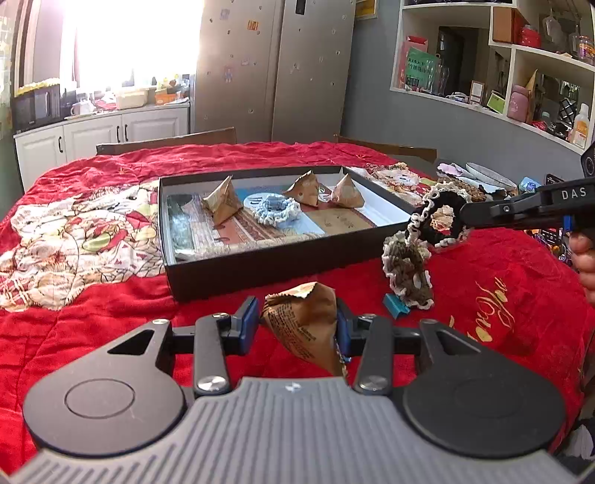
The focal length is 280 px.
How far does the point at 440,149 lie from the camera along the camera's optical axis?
1.099 metres

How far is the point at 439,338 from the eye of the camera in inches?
3.29

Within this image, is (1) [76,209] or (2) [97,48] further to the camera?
(2) [97,48]

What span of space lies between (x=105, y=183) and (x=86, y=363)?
0.486m

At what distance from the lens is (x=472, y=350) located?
68 mm

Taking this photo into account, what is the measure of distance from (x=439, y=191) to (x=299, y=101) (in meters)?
1.481

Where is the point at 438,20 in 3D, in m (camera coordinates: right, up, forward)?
(0.805, 1.203, 1.024)

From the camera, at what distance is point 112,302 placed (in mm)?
205

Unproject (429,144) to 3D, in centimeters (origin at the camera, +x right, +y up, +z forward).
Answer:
(64.4, 43.7, 115.2)

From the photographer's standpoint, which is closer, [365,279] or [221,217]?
[365,279]

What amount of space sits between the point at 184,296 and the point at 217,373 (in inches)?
6.73

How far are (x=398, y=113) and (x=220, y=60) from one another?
0.975m

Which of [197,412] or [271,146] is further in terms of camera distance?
[271,146]

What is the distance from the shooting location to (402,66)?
1185 mm

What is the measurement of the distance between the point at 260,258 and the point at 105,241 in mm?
205

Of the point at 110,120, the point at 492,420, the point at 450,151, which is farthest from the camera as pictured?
the point at 110,120

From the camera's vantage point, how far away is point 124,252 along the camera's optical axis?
0.866 feet

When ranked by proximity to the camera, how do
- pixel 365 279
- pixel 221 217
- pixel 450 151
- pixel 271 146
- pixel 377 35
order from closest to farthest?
1. pixel 365 279
2. pixel 221 217
3. pixel 271 146
4. pixel 450 151
5. pixel 377 35

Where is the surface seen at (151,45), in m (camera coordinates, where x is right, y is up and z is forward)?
(-1.106, 1.472, 1.549)

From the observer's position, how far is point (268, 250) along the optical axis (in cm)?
23.6

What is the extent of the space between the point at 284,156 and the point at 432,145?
0.873m

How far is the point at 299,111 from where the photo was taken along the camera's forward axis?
1507 mm

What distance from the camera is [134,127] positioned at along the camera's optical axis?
146.7cm
